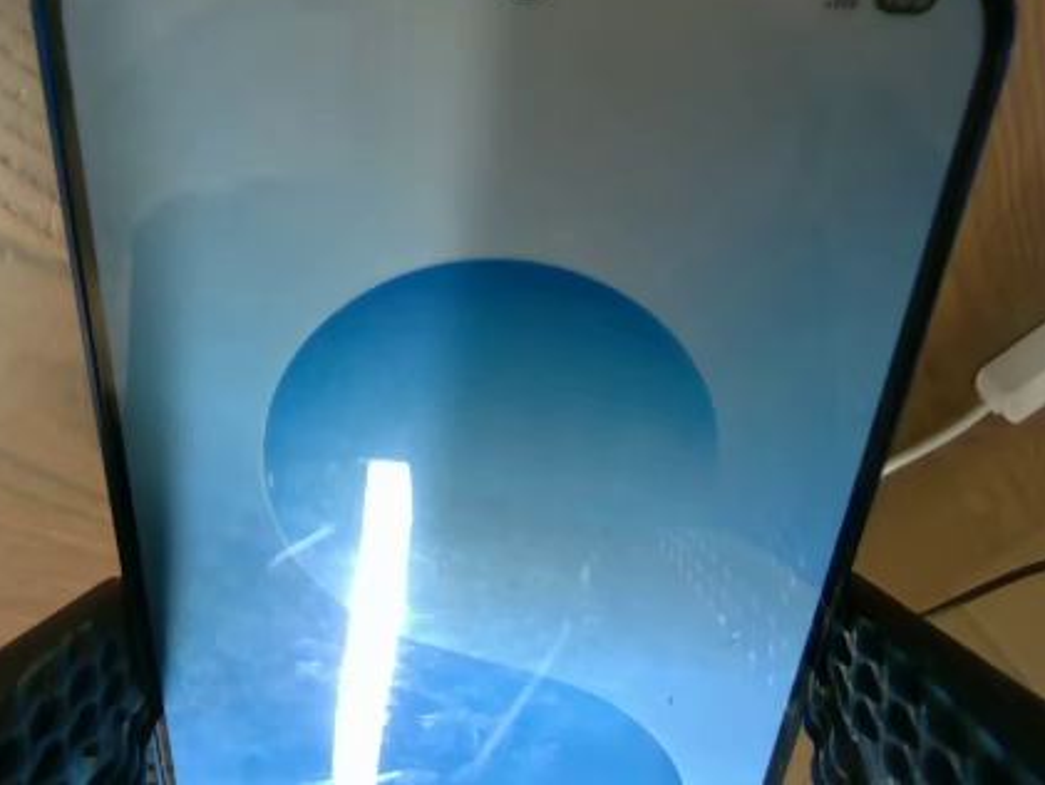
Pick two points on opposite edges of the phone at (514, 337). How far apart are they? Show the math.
Actual size ≈ 7.4 cm
Endpoints: (88, 337), (919, 337)
Apparent size = 919 − 88 = 831 px
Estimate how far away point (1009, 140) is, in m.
0.347
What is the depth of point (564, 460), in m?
0.076
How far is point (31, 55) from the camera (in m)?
0.184
